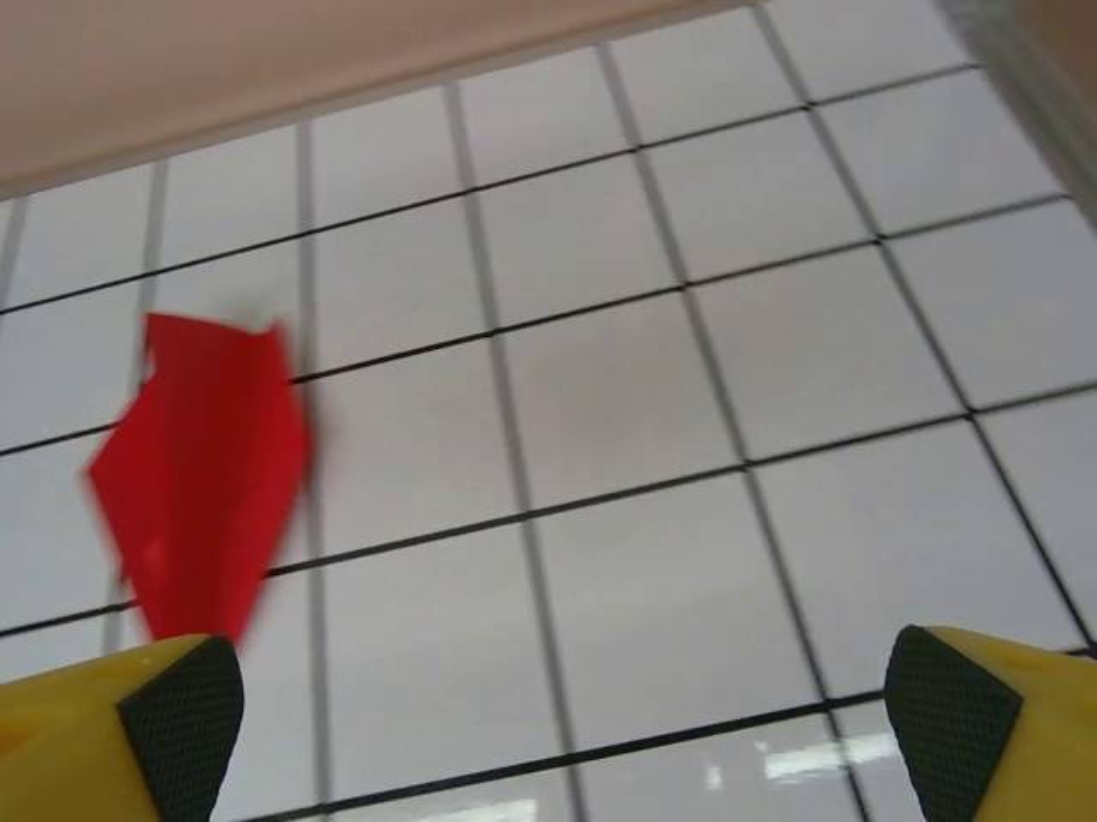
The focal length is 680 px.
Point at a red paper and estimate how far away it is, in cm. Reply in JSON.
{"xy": [196, 475], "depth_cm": 31.9}
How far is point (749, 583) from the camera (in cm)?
27.8
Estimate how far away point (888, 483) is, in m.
0.286
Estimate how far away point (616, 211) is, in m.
0.370
